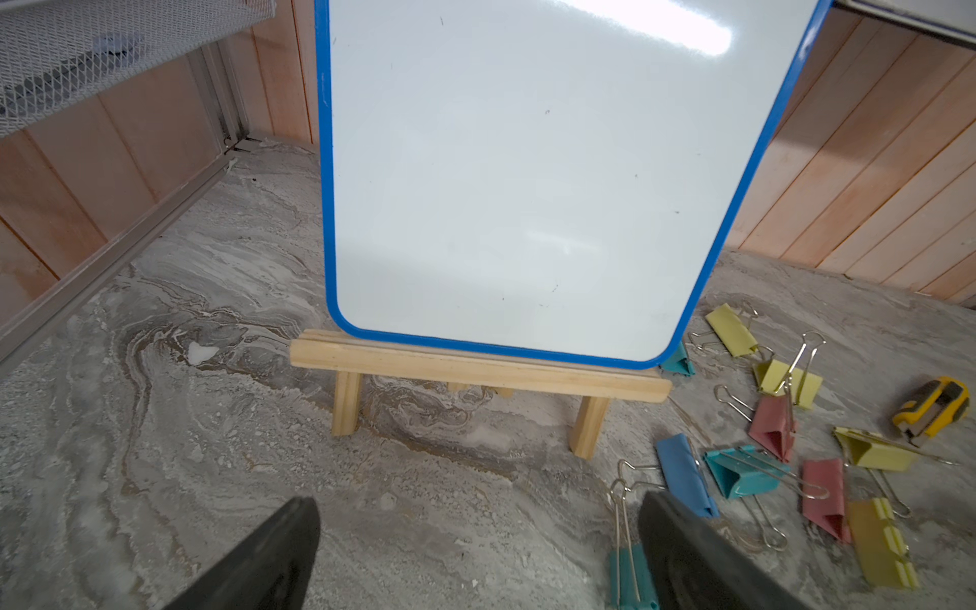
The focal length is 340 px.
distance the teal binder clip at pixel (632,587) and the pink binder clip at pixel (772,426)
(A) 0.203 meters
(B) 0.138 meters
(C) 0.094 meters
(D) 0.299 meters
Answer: A
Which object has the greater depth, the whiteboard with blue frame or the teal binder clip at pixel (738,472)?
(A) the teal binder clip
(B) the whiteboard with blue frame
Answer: A
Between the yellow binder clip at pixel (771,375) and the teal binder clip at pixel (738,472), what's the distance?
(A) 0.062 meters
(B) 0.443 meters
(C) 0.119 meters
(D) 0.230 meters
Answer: C
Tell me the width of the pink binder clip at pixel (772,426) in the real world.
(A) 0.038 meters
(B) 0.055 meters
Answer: A
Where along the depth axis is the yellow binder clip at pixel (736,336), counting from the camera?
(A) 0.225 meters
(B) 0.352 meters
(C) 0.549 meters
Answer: B
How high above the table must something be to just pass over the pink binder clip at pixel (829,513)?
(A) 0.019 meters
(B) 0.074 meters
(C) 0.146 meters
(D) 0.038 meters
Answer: A
